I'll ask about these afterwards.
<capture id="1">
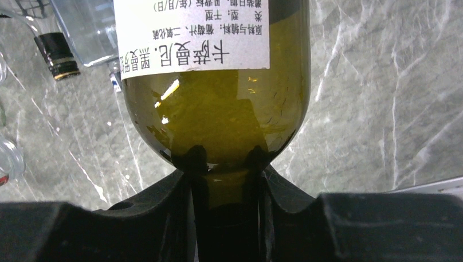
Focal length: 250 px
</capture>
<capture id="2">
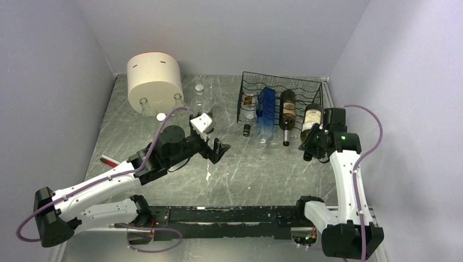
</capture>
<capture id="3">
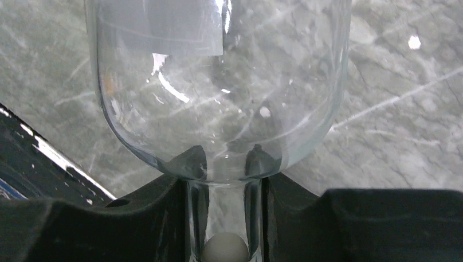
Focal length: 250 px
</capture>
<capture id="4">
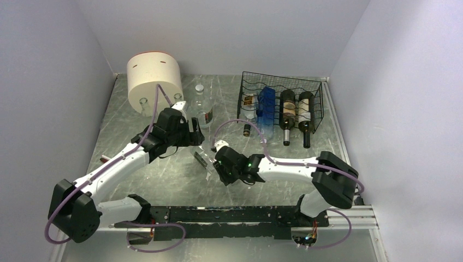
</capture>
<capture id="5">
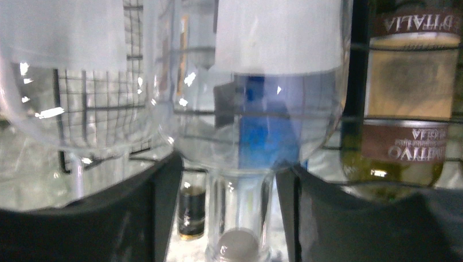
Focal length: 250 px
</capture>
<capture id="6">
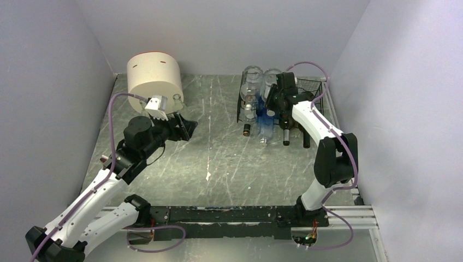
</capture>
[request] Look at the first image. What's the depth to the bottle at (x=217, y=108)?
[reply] 8.3 centimetres.
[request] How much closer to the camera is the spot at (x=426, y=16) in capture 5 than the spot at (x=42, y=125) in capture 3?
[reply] 4.4 centimetres.
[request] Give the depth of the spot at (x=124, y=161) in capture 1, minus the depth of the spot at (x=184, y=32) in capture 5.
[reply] 28.0 centimetres.
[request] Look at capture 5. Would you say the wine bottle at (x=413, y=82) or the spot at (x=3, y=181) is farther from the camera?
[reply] The spot at (x=3, y=181).
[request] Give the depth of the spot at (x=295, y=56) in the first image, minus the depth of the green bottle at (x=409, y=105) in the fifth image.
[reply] -6.9 centimetres.
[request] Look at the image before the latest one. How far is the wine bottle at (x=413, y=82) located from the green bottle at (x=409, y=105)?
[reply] 1.5 centimetres.
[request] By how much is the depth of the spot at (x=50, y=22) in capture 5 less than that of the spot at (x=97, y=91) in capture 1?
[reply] 19.8 centimetres.
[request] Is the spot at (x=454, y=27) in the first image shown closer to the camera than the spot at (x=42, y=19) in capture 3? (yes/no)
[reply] No.
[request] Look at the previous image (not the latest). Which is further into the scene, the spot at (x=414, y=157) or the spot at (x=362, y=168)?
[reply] The spot at (x=362, y=168).
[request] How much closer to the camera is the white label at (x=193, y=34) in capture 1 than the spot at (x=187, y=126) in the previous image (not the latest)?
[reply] 5.4 centimetres.
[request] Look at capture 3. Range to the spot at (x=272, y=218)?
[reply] 7.5 centimetres.
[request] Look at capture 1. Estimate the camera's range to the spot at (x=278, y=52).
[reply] 8.6 centimetres.
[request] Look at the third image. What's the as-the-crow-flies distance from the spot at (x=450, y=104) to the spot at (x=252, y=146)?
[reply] 12.5 centimetres.
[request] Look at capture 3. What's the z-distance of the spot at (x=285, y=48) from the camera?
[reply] 14.8 centimetres.
